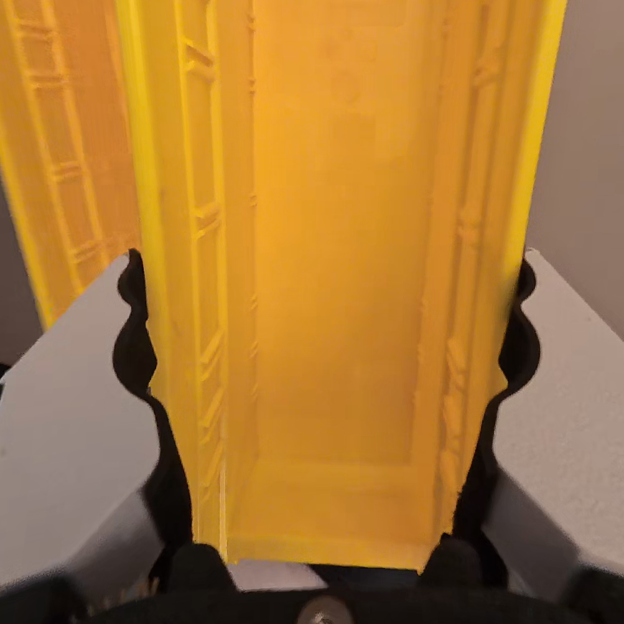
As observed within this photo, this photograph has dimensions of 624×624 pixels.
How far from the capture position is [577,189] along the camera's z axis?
1.157 ft

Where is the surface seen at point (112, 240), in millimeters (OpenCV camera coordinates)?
(-126, -49, 323)

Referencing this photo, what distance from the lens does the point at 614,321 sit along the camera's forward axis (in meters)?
0.390

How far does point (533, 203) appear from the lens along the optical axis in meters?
0.361

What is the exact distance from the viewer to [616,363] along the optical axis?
0.285 feet

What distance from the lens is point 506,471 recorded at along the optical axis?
0.231 ft

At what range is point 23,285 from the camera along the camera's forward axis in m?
0.448

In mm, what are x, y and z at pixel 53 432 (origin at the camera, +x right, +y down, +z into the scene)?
(-39, 17, 80)

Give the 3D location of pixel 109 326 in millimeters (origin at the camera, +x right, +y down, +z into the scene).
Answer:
(-39, 2, 100)

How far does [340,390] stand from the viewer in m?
0.242

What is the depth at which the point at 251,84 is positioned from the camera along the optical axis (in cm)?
19.3

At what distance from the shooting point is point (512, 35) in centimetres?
12.0
